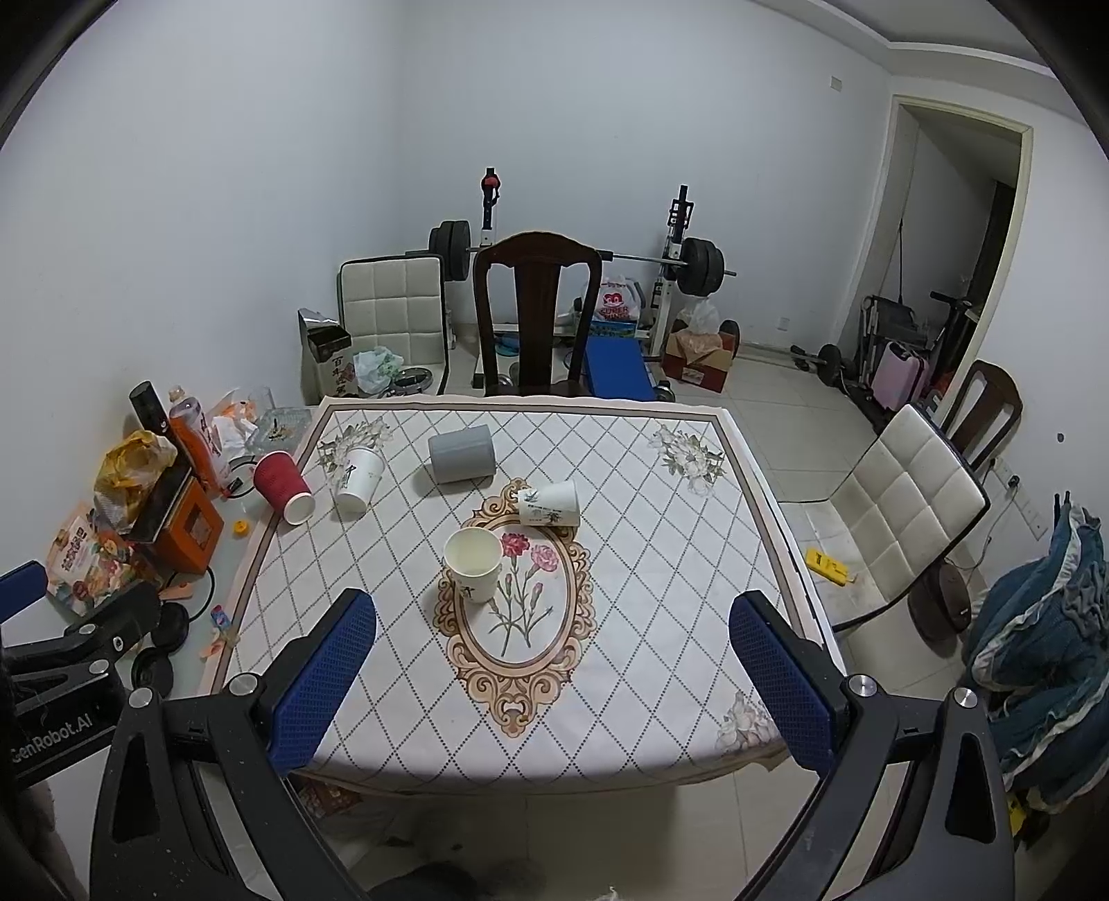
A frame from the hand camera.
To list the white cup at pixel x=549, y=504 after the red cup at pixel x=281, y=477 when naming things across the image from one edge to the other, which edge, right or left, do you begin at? Left.
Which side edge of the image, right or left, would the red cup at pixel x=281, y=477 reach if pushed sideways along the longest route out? Right.
